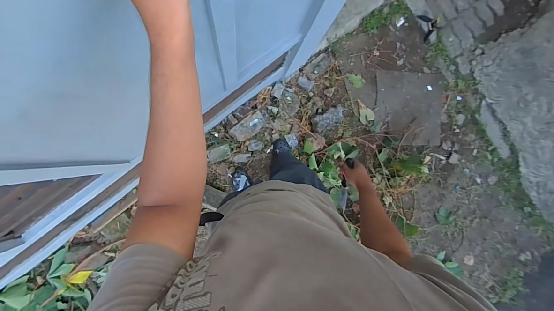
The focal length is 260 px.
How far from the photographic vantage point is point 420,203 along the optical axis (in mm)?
1856

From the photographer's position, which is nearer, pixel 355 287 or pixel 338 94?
pixel 355 287

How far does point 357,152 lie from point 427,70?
0.817 meters

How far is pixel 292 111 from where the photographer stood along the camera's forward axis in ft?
5.090

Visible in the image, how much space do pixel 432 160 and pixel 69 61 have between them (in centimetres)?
210.6

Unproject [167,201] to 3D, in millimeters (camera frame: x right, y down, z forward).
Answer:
(-152, 64, 362)

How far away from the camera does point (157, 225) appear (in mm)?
361

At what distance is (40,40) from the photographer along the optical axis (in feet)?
0.979

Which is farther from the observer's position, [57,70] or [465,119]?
[465,119]

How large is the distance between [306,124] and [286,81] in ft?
0.939

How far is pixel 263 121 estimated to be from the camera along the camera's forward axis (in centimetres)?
149.3

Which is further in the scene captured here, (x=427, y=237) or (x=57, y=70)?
(x=427, y=237)

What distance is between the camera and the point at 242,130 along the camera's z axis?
144.7 cm

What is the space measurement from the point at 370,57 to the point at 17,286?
235.7 centimetres

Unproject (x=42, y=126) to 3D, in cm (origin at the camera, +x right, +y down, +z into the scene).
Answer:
(-37.6, -4.6, 41.9)

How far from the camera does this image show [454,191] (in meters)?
1.949

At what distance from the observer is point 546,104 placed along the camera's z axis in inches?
80.37

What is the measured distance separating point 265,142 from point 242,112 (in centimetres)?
22.9

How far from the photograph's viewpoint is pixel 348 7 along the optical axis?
1614 mm

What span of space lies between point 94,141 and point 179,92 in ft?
1.207

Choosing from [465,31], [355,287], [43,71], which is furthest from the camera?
[465,31]

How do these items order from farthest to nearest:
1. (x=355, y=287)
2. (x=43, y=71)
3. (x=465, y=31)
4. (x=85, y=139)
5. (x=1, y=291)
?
(x=465, y=31) > (x=1, y=291) > (x=85, y=139) > (x=43, y=71) > (x=355, y=287)

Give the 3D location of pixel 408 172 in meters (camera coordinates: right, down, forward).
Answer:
(0.833, 0.106, 1.660)
